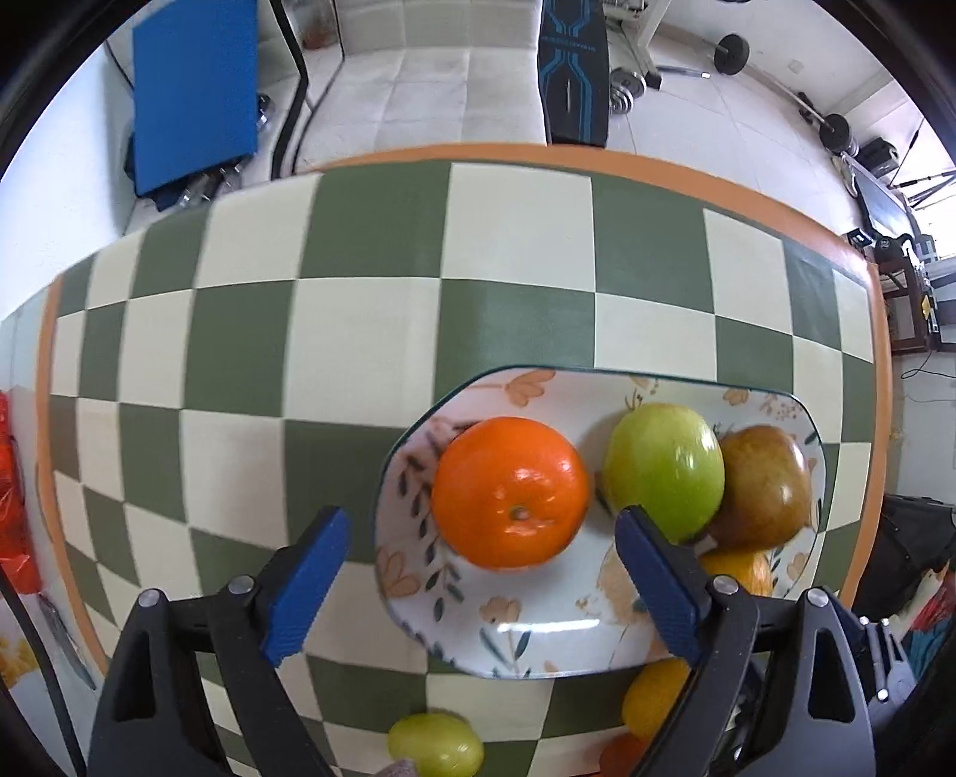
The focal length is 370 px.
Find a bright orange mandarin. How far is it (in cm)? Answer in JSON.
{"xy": [509, 491], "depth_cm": 12.1}
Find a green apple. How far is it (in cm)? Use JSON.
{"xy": [662, 470], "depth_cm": 12.5}
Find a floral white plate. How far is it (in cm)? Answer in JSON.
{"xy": [538, 651], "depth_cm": 16.0}
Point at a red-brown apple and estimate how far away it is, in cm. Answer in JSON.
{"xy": [762, 488], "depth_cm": 12.3}
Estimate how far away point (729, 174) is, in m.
0.933
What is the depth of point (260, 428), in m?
0.173
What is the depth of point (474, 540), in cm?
12.5
